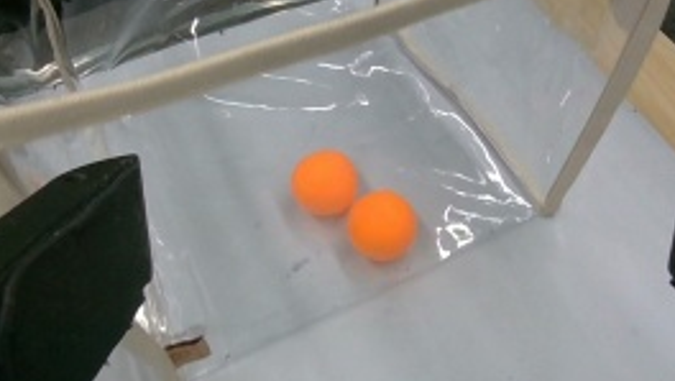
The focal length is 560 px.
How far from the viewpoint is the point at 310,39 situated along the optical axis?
141 millimetres

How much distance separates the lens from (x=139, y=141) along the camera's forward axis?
1.249 feet

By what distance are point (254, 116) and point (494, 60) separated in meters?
0.184

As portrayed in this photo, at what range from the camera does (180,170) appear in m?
0.369

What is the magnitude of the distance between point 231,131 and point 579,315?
0.247m

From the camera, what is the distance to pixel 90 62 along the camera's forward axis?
37.8cm

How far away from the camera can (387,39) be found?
42.0cm

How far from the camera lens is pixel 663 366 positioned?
11.95 inches

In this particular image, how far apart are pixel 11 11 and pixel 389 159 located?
9.31 inches

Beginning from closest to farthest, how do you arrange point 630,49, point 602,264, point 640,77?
point 630,49
point 602,264
point 640,77

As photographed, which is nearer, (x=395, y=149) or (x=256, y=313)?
(x=256, y=313)

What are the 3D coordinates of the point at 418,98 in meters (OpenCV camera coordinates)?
(0.058, -0.066, 0.393)

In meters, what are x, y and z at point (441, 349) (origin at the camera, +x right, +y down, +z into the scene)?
(0.057, 0.087, 0.312)

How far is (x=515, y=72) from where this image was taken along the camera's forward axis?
0.404 meters

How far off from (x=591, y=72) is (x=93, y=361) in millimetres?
255

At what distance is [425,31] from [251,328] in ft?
0.830

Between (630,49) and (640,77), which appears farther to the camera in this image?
(640,77)

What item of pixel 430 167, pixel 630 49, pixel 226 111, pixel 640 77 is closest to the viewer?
pixel 630 49

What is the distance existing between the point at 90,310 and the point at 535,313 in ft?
0.953

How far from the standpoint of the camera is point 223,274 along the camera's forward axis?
33.5cm

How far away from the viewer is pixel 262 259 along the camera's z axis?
33.9cm

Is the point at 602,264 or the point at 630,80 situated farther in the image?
the point at 602,264

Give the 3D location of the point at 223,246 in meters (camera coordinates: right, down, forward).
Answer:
(-0.068, 0.033, 0.344)
